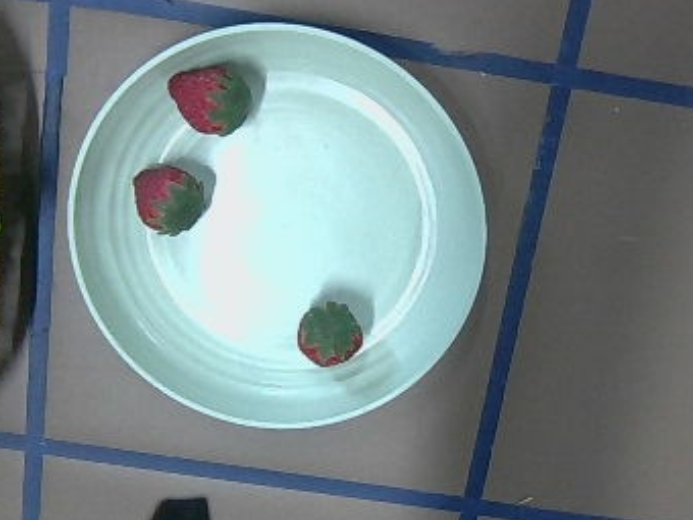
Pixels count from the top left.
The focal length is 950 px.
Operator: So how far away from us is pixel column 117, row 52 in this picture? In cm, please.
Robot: It's 45.9 cm away.
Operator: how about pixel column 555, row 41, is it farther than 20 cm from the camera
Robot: yep
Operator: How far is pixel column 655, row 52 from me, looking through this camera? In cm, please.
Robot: The depth is 44.0 cm.
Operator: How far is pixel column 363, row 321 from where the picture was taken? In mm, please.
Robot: Around 480 mm.
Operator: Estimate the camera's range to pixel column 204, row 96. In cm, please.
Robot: Close to 43.2 cm.
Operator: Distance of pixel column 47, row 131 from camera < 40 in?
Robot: yep
